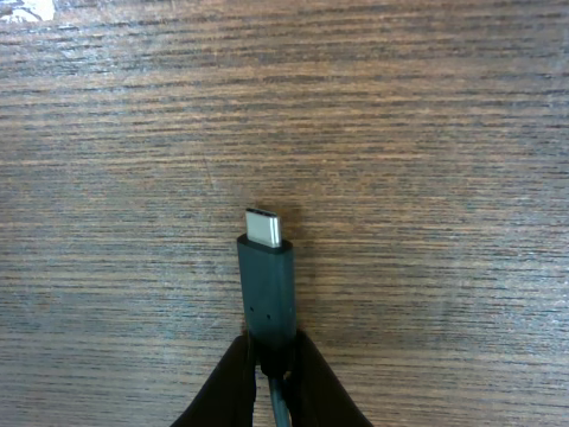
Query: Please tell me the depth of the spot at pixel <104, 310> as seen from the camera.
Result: 3.7 in
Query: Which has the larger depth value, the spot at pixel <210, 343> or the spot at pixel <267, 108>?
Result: the spot at pixel <210, 343>
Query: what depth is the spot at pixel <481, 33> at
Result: 2.5 in
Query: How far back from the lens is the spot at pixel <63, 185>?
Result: 3.2 in
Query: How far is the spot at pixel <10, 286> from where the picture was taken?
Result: 3.7 in
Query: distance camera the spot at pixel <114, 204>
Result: 3.2 in
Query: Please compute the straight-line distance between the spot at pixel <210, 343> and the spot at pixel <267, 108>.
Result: 2.3 in
